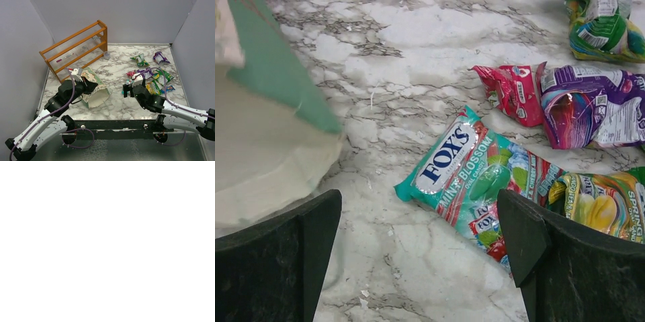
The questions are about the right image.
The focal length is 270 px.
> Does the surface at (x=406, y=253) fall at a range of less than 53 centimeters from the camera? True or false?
True.
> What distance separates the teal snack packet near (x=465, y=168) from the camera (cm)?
The camera is 28.4 centimeters from the teal snack packet near (x=465, y=168).
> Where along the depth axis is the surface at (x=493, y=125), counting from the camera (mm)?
Approximately 332 millimeters.
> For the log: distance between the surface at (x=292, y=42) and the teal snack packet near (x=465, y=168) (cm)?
I'd say 30.1 centimeters.
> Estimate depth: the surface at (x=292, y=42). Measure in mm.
Estimated at 365 millimeters.
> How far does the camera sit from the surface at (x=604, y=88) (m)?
Roughly 0.292 meters from the viewpoint.
